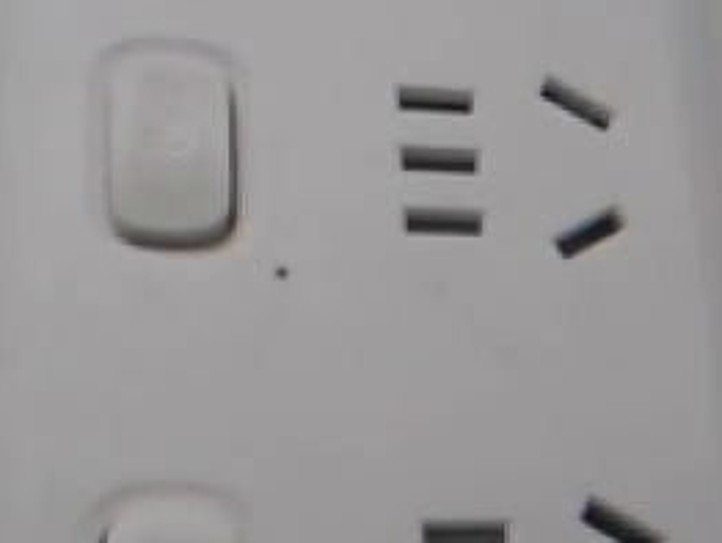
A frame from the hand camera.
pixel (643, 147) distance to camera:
0.131m.
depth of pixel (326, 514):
0.111m.
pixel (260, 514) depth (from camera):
0.110m.
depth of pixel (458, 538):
0.113m.
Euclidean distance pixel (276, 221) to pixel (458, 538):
0.032m.
